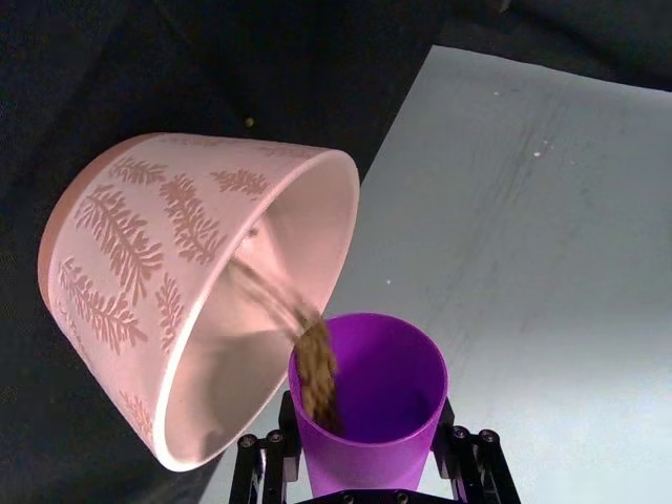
[request] Which is nearest the camera out of the surface at (30, 291) and the surface at (456, 400)?
[reply] surface at (30, 291)
[request] Which is nearest the camera out of the surface at (186, 242) and the surface at (84, 96)?
[reply] surface at (186, 242)
[request] Which is nearest the camera out of the surface at (143, 101) and the surface at (501, 373)?
[reply] surface at (143, 101)
[request] How far is the surface at (594, 61) from me, looking through this camera in centimeters? Digits only.
[reply] 64.7
[request] Estimate the distance that separates the surface at (594, 61) and the surface at (186, 242). Report lengths in centimeters. Digits only.
[reply] 76.1
[request] how far apart the surface at (143, 101) and the surface at (84, 96)
Report lengths in centimeters. Digits only.
[reply] 2.4
[request] dist the surface at (30, 291) to the surface at (501, 373) in centimeters? Digits only.
[reply] 67.2
